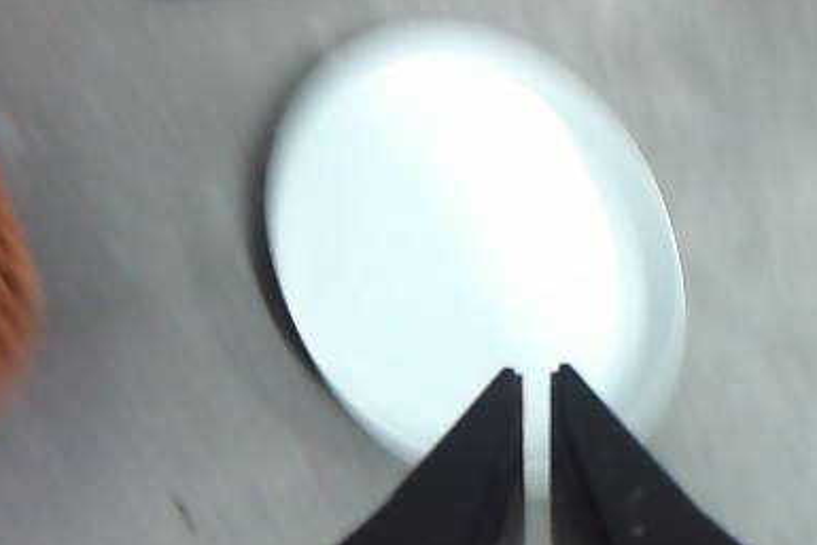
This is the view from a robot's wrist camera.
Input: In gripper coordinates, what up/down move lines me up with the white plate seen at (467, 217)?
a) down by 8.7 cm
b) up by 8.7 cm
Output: a) down by 8.7 cm
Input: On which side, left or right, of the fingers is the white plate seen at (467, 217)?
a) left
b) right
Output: a) left
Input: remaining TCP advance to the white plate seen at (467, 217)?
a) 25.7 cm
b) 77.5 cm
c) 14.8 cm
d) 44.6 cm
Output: a) 25.7 cm
